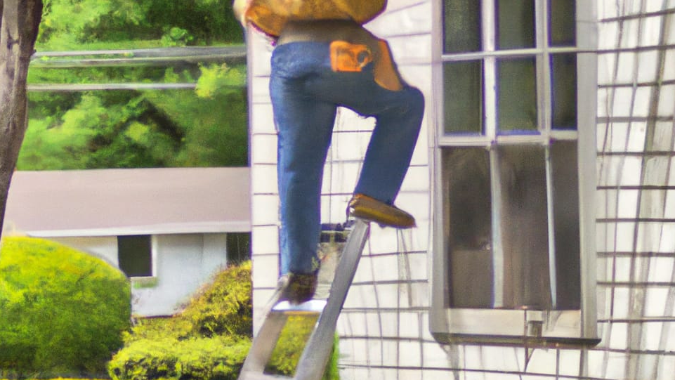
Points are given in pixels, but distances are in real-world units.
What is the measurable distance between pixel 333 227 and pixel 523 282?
0.73 m

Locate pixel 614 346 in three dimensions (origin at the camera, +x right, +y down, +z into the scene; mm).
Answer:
(1000, 565, 5182)

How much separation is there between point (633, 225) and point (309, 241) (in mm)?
1174

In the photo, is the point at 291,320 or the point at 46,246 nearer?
the point at 291,320

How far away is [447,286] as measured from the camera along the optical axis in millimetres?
5388

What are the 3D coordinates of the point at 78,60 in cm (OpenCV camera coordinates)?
(-108, -54, 596)

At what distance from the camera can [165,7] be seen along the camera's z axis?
586 centimetres

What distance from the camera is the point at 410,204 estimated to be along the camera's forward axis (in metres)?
5.36

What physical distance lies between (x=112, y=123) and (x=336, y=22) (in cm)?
131

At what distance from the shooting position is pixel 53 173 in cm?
599

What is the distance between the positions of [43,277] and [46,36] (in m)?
1.02

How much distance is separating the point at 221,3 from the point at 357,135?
2.85 feet

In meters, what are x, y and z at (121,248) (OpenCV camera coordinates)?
(-0.89, 0.24, 5.92)

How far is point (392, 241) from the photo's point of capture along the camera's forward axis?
5411mm

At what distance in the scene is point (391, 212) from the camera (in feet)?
17.3

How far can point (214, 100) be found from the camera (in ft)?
18.9

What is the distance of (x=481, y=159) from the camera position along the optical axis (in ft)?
17.6

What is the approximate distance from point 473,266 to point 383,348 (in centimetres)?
47

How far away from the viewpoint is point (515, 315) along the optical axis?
5.30 m
